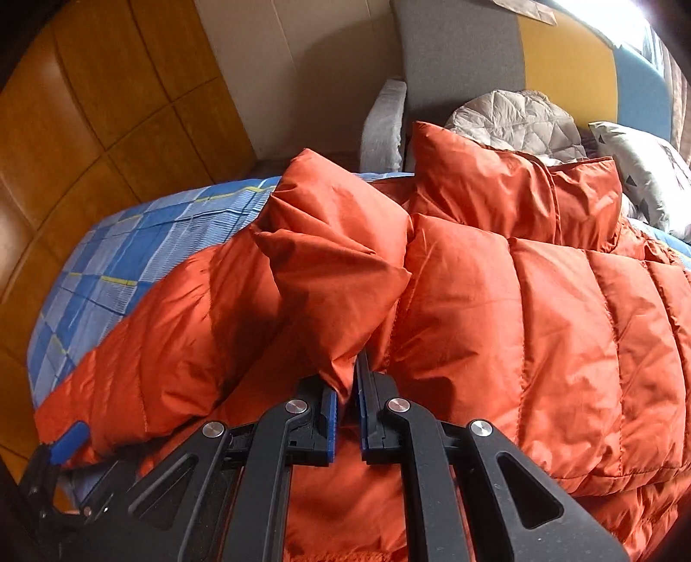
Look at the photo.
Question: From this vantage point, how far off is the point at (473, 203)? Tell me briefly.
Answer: Looks like 17.4 cm.

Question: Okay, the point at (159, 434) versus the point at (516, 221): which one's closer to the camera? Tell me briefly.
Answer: The point at (159, 434) is in front.

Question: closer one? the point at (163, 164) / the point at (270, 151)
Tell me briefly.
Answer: The point at (163, 164), I think.

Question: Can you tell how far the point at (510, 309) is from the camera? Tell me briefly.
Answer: Roughly 10.5 cm from the viewpoint.

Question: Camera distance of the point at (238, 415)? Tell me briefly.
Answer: Roughly 12.7 cm.

